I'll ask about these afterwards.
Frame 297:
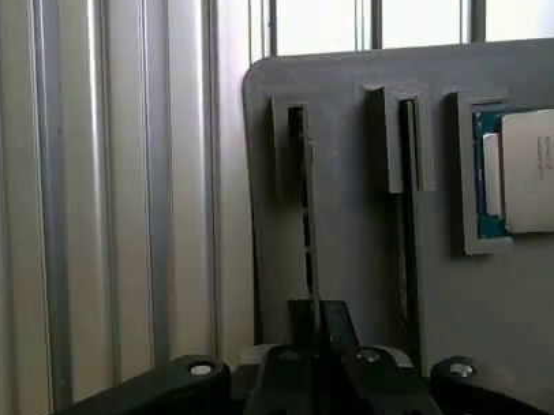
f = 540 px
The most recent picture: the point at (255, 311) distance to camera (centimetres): 21.0
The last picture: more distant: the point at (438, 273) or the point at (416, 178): point at (438, 273)
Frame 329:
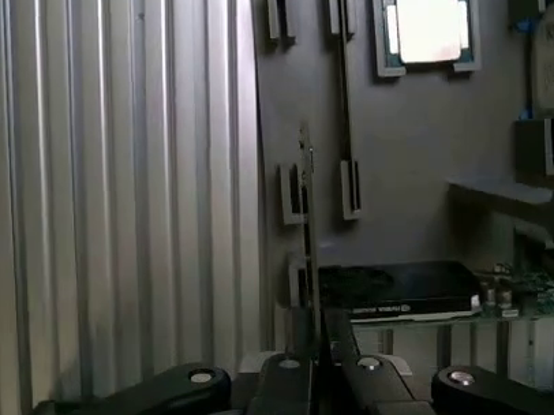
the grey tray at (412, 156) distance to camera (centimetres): 34.4
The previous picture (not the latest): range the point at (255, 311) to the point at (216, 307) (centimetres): 1.5
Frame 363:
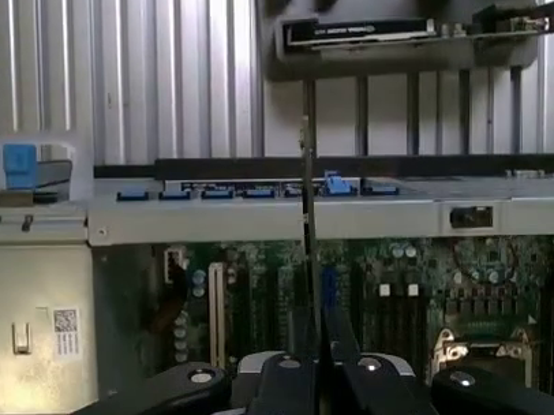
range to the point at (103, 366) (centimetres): 26.1
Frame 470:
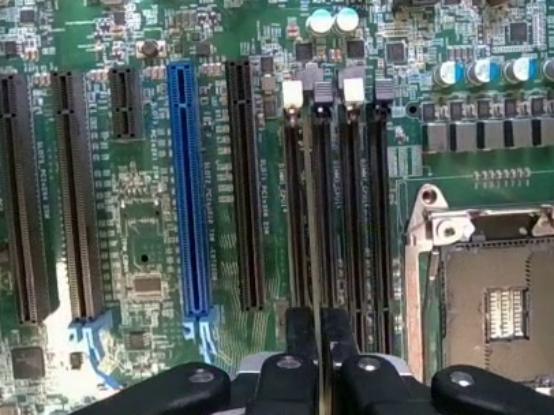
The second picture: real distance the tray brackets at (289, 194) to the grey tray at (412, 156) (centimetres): 8.4
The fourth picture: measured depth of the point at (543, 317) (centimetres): 20.7
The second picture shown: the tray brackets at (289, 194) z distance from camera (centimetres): 33.3
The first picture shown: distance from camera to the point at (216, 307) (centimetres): 21.0
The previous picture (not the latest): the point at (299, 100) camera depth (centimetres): 40.4
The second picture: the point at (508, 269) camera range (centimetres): 33.3
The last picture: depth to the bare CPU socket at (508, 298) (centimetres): 20.6
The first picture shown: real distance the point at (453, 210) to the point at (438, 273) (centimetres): 2.4
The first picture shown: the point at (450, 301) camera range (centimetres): 20.6
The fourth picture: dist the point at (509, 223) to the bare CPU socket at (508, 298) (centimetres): 2.9
